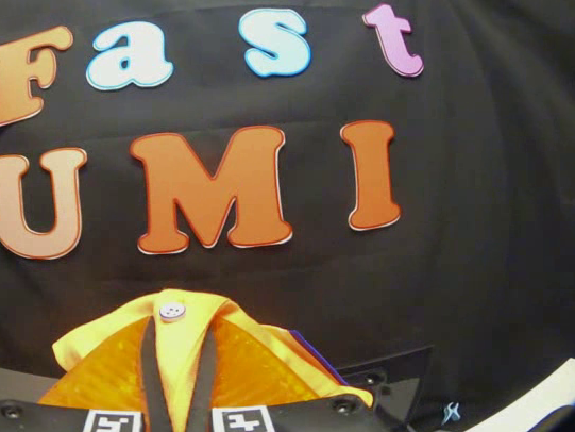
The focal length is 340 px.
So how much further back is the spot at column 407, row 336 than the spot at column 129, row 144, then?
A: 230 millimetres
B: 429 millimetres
A
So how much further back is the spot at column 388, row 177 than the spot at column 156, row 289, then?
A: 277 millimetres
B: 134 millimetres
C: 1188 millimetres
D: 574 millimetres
B
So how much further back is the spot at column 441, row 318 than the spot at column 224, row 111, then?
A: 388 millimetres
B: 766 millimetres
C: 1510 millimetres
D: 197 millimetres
D
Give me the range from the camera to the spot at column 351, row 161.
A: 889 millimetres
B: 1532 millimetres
A
